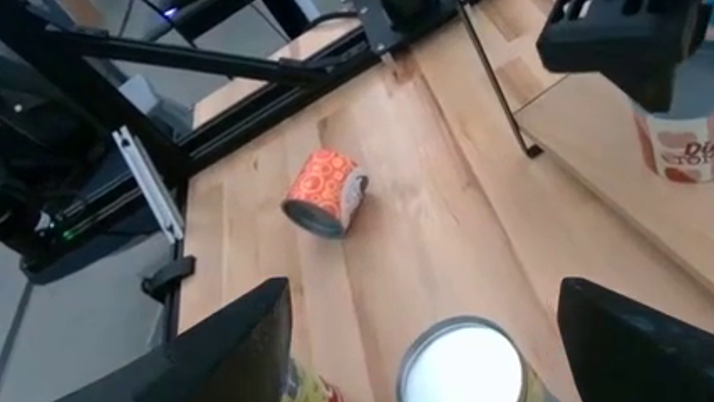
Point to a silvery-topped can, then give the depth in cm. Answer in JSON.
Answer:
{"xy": [470, 386], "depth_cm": 26.3}

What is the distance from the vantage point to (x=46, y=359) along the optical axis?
2207mm

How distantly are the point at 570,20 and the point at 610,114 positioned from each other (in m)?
0.186

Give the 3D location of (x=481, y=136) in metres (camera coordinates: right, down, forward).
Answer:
(0.116, -0.060, 0.499)

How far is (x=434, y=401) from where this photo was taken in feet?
0.882

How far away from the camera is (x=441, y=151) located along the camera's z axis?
0.515m

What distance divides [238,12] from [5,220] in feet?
1.843

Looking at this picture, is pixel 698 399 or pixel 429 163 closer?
pixel 698 399

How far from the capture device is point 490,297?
0.394 m

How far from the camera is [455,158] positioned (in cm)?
50.1

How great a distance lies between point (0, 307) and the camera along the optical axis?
267.4cm

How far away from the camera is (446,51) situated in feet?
1.998

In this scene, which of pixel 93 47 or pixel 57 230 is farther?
pixel 57 230

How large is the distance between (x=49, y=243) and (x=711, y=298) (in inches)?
31.62

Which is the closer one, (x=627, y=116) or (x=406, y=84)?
(x=627, y=116)

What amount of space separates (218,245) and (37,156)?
134.7 cm

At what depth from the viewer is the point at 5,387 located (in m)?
2.228

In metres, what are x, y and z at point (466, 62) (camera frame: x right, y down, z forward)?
(0.118, -0.148, 0.578)
